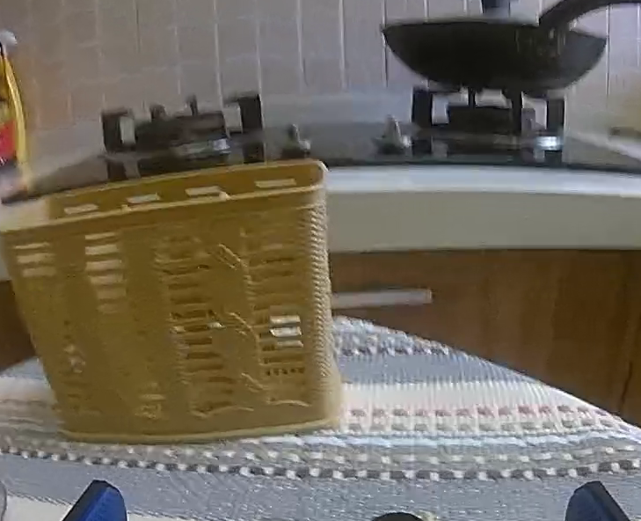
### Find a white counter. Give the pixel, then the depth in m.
[529, 202], 0.421 meters

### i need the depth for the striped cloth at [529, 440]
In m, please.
0.291 meters

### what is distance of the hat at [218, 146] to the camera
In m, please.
I don't see the hat anywhere in the frame.

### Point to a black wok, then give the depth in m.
[494, 53], 0.592 meters

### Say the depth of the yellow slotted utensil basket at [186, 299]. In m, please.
0.280 meters

